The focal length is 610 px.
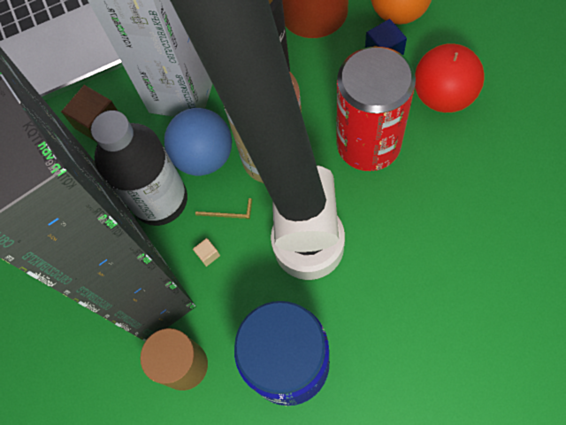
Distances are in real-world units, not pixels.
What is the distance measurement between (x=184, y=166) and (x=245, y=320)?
0.19m

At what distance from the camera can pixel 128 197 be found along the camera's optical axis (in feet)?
1.78

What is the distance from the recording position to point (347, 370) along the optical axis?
544 millimetres

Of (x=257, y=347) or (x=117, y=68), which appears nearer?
(x=257, y=347)

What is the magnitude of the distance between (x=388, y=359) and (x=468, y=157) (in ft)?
0.72

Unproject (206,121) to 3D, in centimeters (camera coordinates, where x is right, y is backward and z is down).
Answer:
(-7.3, -57.5, -8.6)

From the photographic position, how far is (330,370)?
0.55 m

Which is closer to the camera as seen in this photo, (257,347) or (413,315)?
(257,347)

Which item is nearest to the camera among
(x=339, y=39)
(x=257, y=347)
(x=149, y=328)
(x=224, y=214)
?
(x=257, y=347)

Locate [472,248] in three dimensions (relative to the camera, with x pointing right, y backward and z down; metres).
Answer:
(0.180, -0.576, 0.034)

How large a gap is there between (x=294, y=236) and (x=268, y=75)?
0.662ft

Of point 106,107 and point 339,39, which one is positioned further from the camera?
point 339,39

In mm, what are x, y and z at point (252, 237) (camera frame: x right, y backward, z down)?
(-30, -597, 25)

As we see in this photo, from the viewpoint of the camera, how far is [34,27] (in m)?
0.70

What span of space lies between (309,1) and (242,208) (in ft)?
0.73

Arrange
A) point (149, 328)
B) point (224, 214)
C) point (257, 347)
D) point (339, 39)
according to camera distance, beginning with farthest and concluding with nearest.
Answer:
point (339, 39) → point (224, 214) → point (149, 328) → point (257, 347)

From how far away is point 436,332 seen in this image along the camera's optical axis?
550mm

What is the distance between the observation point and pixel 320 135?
0.63 m

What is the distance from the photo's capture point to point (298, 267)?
0.55m

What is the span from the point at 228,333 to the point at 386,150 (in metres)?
0.23

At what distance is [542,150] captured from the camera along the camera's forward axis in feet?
1.99

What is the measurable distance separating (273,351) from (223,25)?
27.3 centimetres

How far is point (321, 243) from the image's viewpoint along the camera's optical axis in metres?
0.49
